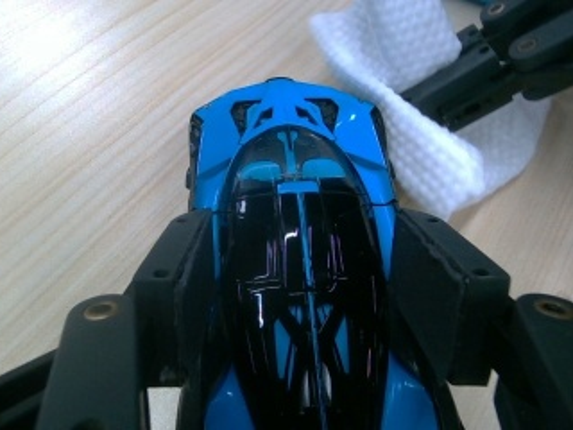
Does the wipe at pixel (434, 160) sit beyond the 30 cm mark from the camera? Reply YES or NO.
NO
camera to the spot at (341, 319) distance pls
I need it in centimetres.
9.5
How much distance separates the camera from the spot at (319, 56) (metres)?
0.183
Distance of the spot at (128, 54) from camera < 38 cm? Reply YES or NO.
YES
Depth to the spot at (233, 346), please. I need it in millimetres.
85
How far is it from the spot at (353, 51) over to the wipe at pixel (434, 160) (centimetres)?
5.2
